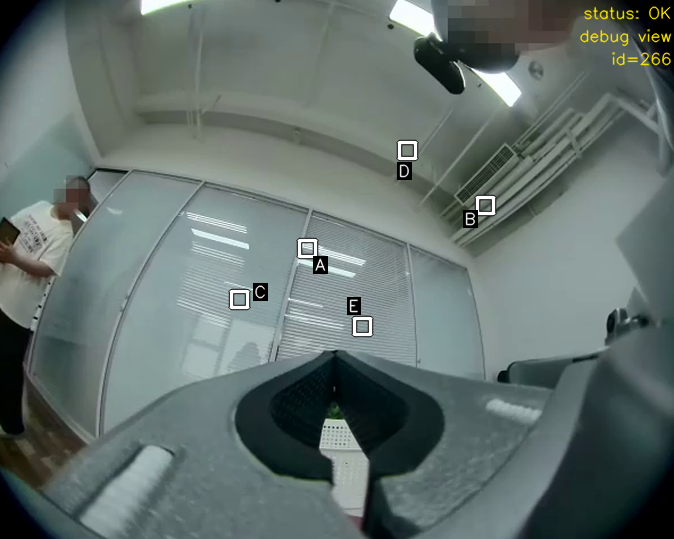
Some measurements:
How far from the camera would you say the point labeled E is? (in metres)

1.24 metres

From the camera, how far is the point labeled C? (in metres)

1.03 metres

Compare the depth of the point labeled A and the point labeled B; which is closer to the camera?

the point labeled A

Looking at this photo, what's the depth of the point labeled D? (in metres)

1.88 metres

